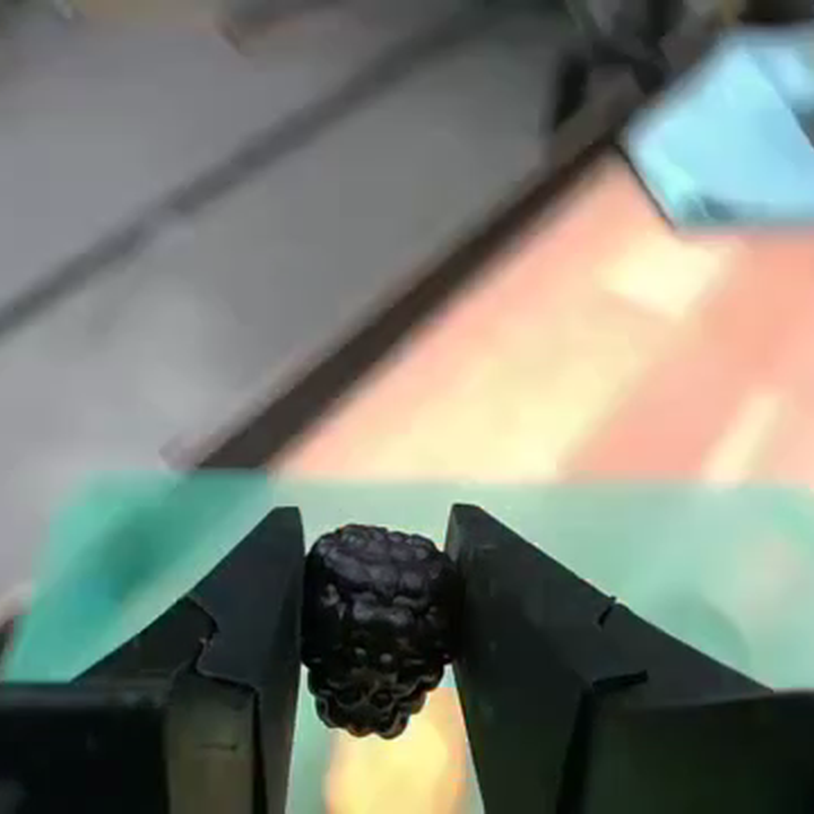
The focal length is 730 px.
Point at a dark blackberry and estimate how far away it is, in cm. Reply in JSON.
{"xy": [376, 627], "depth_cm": 8.6}
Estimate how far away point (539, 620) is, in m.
0.070
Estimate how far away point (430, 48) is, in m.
2.421
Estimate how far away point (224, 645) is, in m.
0.064
